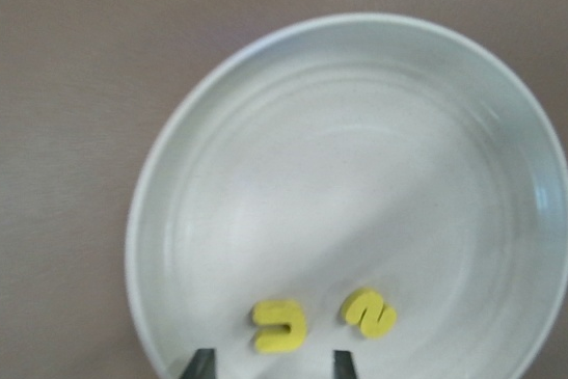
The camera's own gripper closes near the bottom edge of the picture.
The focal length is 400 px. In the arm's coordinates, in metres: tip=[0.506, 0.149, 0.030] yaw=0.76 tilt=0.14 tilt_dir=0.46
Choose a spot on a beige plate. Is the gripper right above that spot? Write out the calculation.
Beige plate: pixel (383, 131)
Where the gripper would land: (272, 348)
Error right in the picture ≈ 0.052 m
Error up in the picture ≈ 0.098 m
Picture right, in the arm's axes = (cos(yaw), sin(yaw)) = (cos(0.76), sin(0.76)) = (0.725, 0.689)
Picture up, in the arm's axes = (-sin(yaw), cos(yaw)) = (-0.689, 0.725)
Move = error right × picture right + error up × picture up = 0.052 × (0.725, 0.689) + 0.098 × (-0.689, 0.725) = (-0.030, 0.107) m
Goal = tip + move = (0.506, 0.149) + (-0.030, 0.107) = (0.476, 0.256) m
Distance to move = √((-0.030)² + 0.107²) = 0.111 m
Lined up (within 0.02 m)? 0.111 ≥ 0.02, so no
